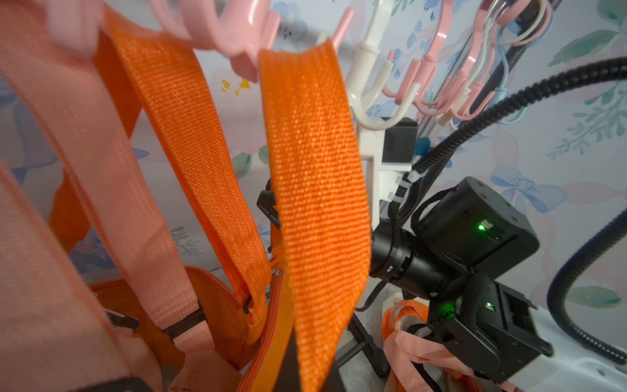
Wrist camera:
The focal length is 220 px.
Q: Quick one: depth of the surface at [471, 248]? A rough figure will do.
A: ~18 cm.
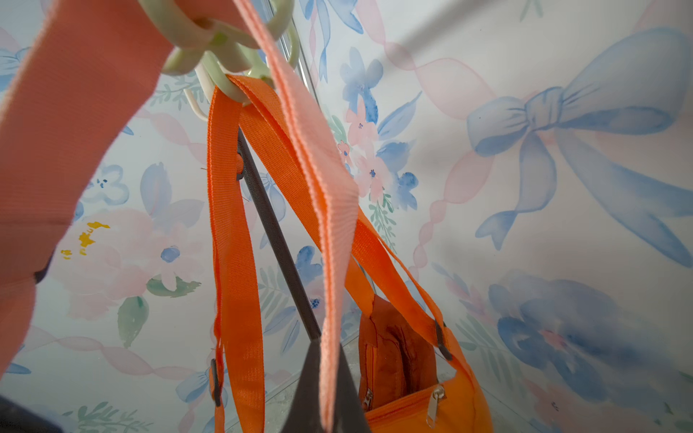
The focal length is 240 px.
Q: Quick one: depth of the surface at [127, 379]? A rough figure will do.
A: ~45 cm.
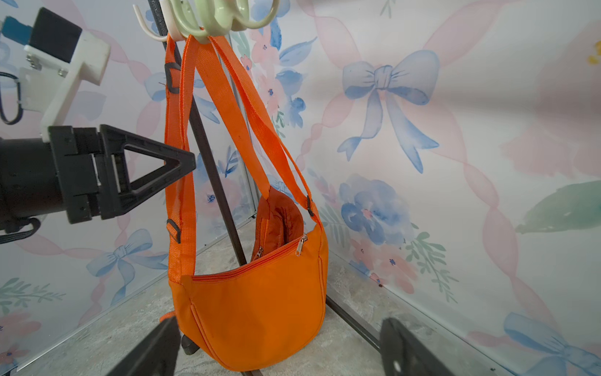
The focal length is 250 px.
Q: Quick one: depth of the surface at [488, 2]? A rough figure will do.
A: ~26 cm.
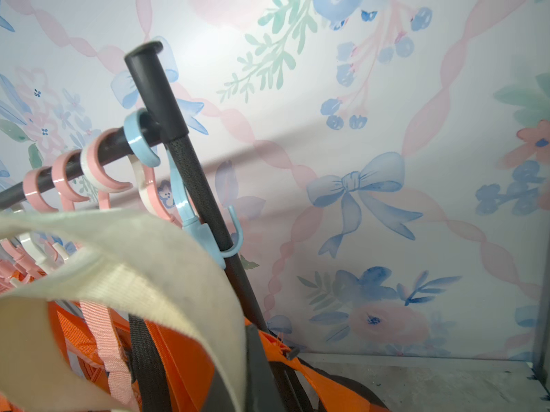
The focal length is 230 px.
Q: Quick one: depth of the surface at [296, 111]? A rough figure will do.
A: ~35 cm.
